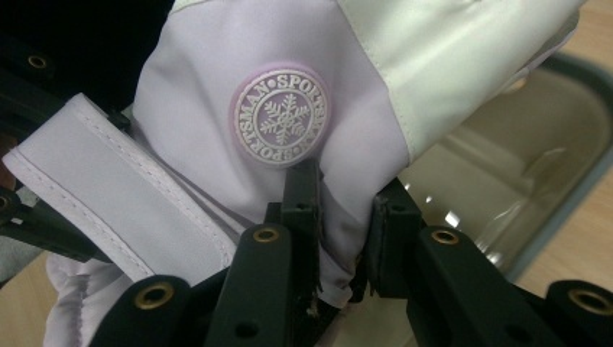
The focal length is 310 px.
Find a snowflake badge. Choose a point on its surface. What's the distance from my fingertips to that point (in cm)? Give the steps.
Where the fingertips would meet: at (330, 197), depth: about 11.2 cm
Snowflake badge: at (279, 104), depth: about 8.3 cm
Ahead = object depth - fingertip depth = 8.3 - 11.2 = -2.9 cm
Right of the fingertips: about -1.6 cm
Down from the fingertips: about -2.7 cm
Distance = sqrt(ahead^2 + right^2 + down^2) = sqrt((-2.9)^2 + (-1.6)^2 + (-2.7)^2) = 4.3 cm
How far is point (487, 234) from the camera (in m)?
0.209
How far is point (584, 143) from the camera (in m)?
0.167
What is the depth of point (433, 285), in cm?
6.5
